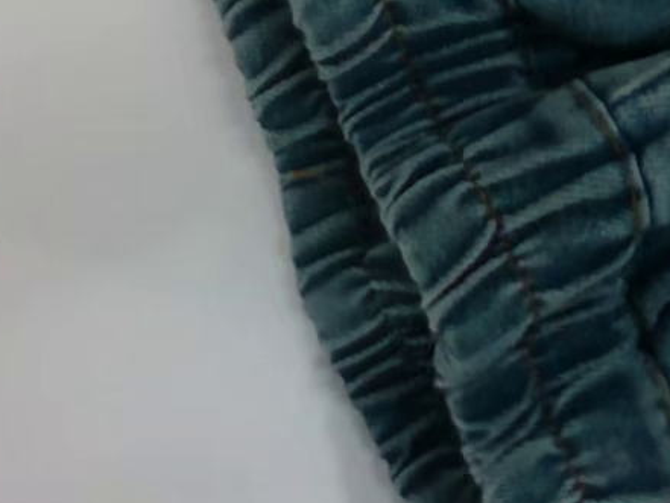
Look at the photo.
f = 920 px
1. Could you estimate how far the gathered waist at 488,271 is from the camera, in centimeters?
It's about 16.9 centimeters away.
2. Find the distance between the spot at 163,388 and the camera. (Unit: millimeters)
About 204 millimeters.
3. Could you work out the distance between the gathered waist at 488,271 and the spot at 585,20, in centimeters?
The distance is about 5.5 centimeters.
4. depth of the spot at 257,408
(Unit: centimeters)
Looks like 20.2 centimeters.
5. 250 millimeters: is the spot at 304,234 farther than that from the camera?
No.
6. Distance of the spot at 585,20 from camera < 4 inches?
No.
